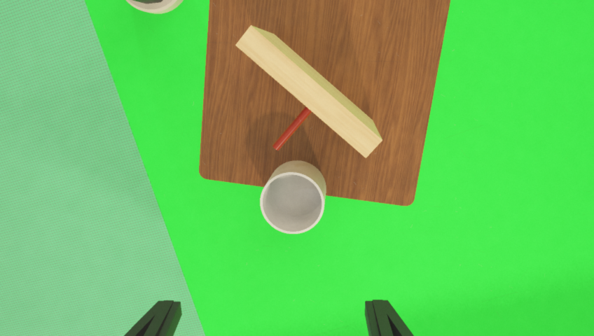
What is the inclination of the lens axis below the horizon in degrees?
76
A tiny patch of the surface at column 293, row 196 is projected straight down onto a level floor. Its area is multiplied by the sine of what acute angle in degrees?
90
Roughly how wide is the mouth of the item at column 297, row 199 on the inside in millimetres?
73
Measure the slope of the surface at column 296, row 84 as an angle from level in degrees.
0
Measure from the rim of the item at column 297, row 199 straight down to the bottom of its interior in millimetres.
60
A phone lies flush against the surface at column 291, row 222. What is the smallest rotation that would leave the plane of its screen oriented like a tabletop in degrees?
90
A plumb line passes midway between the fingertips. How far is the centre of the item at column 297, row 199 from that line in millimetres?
113
